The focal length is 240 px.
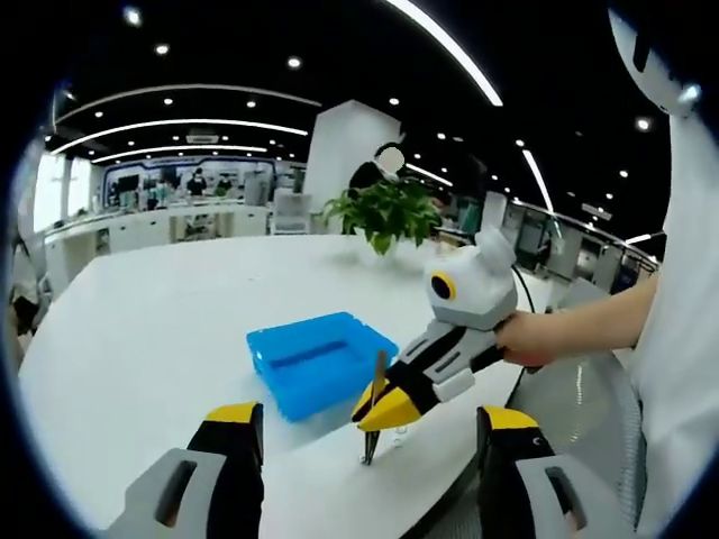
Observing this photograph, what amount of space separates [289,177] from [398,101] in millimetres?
2962

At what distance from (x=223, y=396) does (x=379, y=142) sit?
3.636m

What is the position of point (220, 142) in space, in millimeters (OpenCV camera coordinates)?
(-3209, -3199, 3493)

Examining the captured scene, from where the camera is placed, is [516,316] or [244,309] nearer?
[516,316]

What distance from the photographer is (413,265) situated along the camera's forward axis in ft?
3.204

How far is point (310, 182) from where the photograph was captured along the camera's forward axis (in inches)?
130.70

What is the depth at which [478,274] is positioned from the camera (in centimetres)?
17.6

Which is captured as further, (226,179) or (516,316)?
(226,179)

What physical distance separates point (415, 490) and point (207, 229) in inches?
182.40

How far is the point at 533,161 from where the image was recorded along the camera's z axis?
2.855 m

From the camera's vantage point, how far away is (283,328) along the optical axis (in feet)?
0.995

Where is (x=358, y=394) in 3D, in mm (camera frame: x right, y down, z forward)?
(-17, 131, 285)

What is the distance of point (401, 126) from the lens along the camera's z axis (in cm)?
327.3

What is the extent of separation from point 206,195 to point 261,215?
8.956ft

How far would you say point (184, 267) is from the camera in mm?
547

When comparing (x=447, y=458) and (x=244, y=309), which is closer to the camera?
(x=447, y=458)

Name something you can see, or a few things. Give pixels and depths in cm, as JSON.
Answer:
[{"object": "container", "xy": [320, 359], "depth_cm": 33.0}, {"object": "tweezers", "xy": [370, 446], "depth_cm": 18.2}]

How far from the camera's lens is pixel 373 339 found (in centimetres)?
33.5
